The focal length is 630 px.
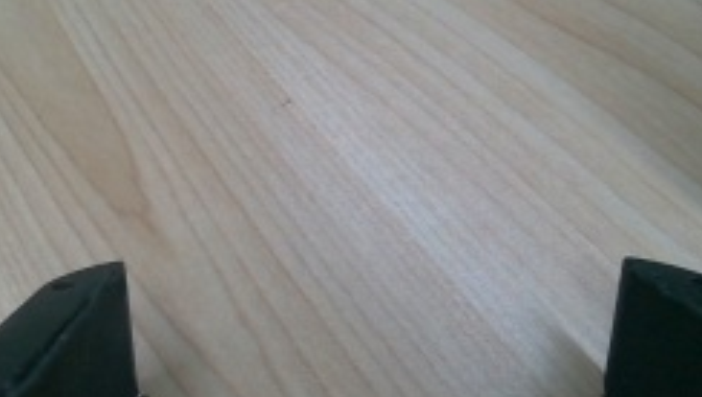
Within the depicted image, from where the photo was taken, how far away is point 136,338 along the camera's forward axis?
10.3 centimetres

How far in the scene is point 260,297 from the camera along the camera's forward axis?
0.108 m

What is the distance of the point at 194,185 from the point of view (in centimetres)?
12.0

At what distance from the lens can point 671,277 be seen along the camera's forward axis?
3.19 inches

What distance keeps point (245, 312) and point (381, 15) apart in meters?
0.079

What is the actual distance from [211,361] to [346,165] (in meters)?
0.046

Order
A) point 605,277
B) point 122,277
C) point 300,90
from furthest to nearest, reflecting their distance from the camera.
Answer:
point 300,90 > point 605,277 > point 122,277

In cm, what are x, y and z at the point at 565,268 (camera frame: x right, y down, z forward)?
(3.8, 1.3, 11.4)

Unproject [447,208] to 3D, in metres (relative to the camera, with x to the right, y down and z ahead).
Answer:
(0.018, 0.002, 0.120)

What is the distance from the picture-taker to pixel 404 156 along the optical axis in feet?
0.414

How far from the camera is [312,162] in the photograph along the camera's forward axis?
124 mm

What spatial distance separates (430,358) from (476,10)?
0.283 ft

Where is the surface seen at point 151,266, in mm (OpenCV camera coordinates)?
(-36, 12, 110)

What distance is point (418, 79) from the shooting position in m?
0.138

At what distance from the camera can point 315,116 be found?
131mm

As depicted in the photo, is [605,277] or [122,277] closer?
[122,277]

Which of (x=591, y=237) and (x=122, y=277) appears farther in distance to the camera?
(x=591, y=237)

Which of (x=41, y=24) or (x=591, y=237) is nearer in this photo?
(x=591, y=237)

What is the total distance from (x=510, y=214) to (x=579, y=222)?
0.042ft

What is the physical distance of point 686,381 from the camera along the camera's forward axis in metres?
0.073

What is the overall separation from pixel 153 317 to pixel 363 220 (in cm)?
4.2

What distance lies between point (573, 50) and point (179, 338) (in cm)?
10.5

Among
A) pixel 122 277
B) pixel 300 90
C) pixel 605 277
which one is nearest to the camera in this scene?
pixel 122 277
